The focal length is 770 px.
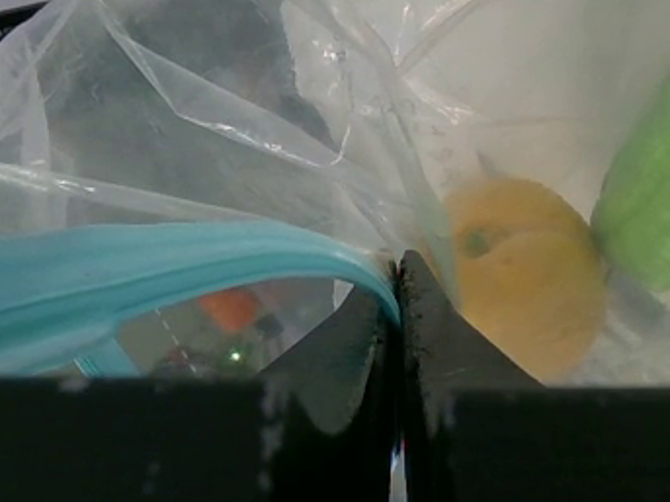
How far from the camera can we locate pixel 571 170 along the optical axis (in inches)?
11.76

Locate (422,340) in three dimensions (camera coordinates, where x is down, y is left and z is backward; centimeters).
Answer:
(1.1, -1.1, -9.8)

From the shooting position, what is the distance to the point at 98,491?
0.036 meters

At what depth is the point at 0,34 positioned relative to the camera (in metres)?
0.477

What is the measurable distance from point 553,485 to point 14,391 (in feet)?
0.085

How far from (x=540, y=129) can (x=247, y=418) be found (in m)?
0.293

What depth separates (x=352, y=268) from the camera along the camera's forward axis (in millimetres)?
129

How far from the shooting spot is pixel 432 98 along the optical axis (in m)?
0.337

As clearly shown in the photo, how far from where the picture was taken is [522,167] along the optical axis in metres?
0.316

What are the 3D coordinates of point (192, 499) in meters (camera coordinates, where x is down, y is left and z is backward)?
(0.011, 0.006, -0.036)

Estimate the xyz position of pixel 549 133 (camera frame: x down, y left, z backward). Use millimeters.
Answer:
(-49, -87, -307)

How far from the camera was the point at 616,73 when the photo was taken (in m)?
0.279

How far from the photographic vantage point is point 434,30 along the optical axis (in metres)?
0.329

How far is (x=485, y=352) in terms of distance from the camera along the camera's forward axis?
94 mm
